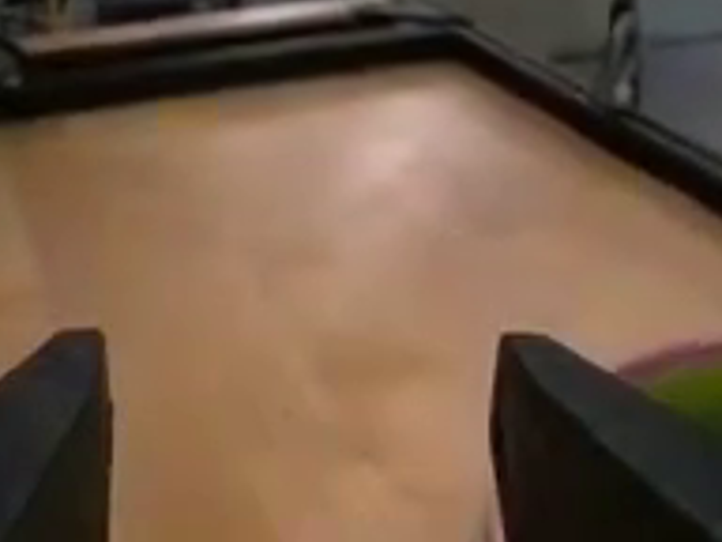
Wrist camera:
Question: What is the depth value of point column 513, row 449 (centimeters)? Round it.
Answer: approx. 10cm

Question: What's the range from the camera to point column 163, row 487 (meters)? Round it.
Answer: approx. 0.40m

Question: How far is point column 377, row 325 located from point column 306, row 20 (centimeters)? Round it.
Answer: approx. 40cm

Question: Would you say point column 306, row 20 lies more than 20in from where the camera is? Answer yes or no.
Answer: yes

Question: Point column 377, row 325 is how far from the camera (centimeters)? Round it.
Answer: approx. 50cm

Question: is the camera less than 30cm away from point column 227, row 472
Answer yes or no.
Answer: no

